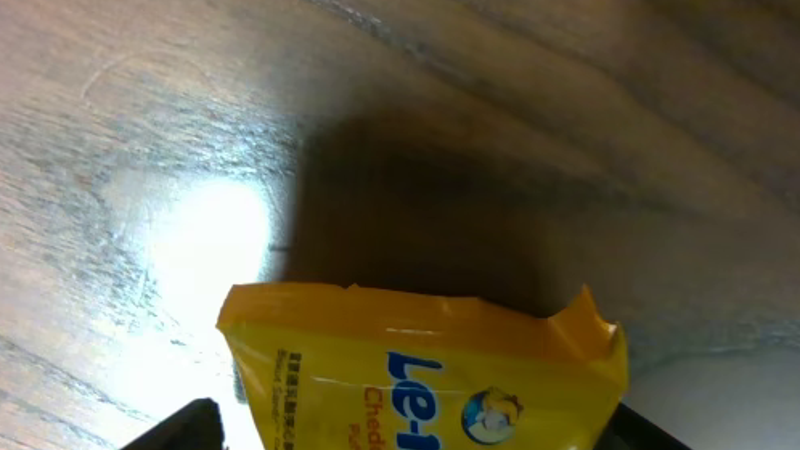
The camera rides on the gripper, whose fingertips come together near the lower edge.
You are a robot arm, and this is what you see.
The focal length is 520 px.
What's the horizontal offset of the yellow snack packet @ column 434, row 400 from the tool tip in this view in centimetres?

right by 0.6

